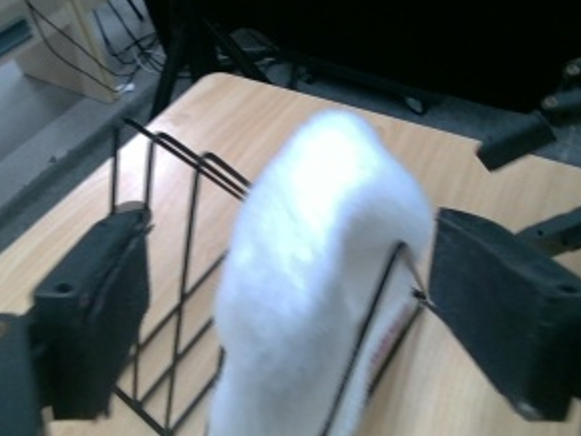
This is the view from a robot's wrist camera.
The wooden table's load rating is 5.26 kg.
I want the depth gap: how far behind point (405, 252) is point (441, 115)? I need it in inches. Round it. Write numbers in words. forty-nine inches
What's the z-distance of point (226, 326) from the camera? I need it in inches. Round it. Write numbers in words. five inches
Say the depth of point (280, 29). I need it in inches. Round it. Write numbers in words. fifty-eight inches
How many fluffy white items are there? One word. One
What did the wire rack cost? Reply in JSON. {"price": null, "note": "can't tell from the photo"}
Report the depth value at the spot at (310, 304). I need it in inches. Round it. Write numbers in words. five inches
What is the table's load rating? The table's load rating is 5.26 kg.
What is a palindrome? A palindrome is a word or phrase that reads the same forwards and backwards.
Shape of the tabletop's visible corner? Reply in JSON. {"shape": "rounded"}
